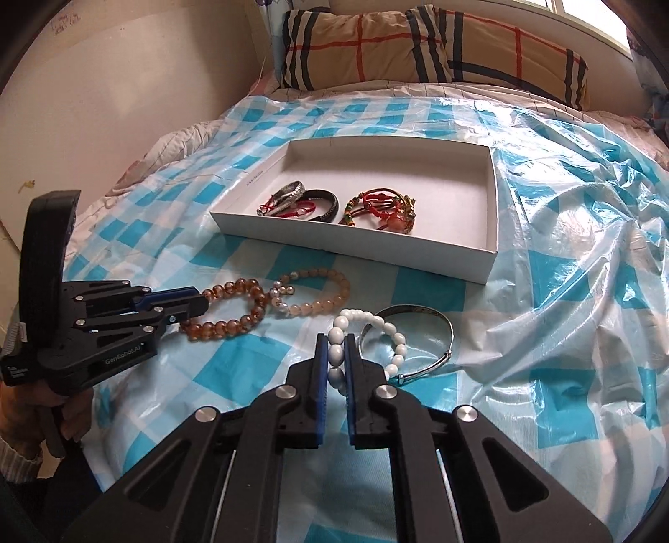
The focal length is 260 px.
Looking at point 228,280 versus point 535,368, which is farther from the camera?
point 228,280

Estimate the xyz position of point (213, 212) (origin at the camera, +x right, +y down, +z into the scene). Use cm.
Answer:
(-14.0, -7.7, 26.3)

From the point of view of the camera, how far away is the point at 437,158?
0.278 meters

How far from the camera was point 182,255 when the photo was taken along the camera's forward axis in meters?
0.269

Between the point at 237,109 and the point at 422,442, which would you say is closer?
the point at 422,442

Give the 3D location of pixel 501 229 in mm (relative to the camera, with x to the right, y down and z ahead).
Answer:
(146, -45, 191)

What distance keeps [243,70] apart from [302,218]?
47.18 inches

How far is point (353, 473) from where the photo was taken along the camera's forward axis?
0.319 feet

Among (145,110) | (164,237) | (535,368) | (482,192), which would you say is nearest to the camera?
(535,368)

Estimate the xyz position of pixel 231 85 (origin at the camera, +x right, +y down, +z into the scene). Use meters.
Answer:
(-0.484, -0.897, 0.859)

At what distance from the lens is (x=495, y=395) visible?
0.117 metres

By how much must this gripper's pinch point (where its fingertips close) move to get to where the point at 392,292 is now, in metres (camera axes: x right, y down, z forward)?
(0.042, -0.027, 0.063)

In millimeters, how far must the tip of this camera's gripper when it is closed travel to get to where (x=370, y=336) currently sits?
28

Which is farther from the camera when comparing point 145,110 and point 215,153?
point 145,110

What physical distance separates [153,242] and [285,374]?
31.4cm

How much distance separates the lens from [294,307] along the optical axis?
192mm

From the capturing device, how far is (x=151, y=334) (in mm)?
126

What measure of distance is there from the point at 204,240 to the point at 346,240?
0.190 meters

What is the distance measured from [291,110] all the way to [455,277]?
72.6 centimetres

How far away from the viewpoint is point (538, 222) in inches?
6.89

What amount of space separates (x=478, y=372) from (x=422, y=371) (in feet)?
0.118

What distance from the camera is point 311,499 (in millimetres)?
92

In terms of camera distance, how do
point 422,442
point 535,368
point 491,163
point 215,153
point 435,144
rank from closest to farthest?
point 422,442 → point 535,368 → point 491,163 → point 435,144 → point 215,153

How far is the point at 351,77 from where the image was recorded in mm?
707

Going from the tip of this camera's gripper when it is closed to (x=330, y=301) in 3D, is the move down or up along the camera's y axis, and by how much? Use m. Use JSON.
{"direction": "up", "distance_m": 0.020}

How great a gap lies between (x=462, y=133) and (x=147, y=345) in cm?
48.7

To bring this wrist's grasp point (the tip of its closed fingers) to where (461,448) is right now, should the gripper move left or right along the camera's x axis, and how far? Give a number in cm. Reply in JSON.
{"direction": "right", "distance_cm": 3.2}
